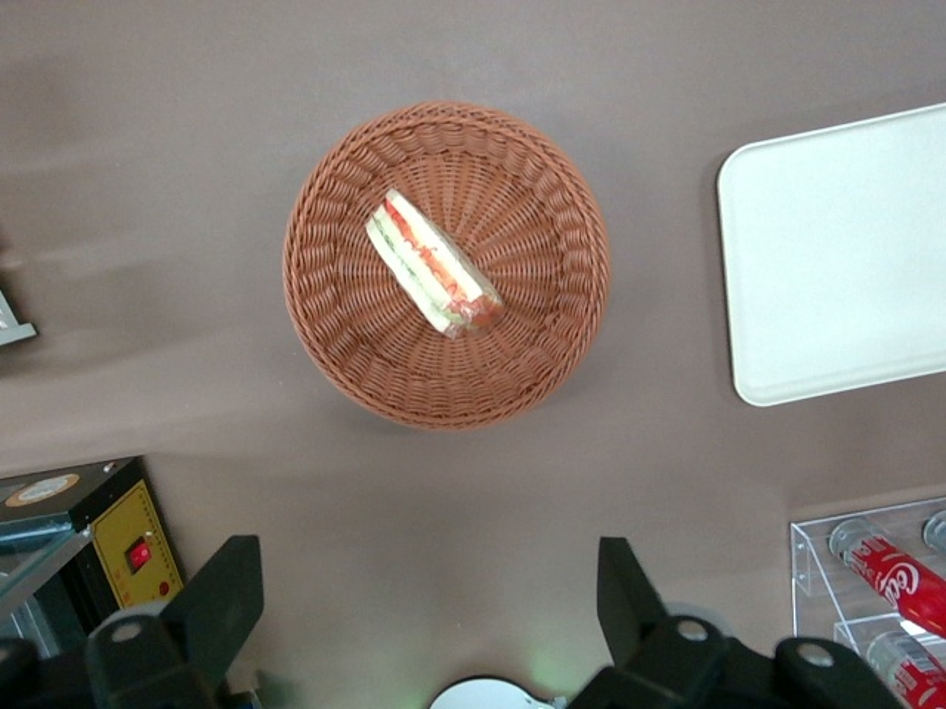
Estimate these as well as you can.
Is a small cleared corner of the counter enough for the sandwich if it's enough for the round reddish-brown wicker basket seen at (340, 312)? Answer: yes
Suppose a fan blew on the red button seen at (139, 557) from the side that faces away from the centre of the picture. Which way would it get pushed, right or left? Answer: right
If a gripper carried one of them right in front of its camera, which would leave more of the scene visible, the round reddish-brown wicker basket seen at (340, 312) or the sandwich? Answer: the sandwich
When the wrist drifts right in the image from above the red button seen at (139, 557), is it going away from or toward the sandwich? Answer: toward
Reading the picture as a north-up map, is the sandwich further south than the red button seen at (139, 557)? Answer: no
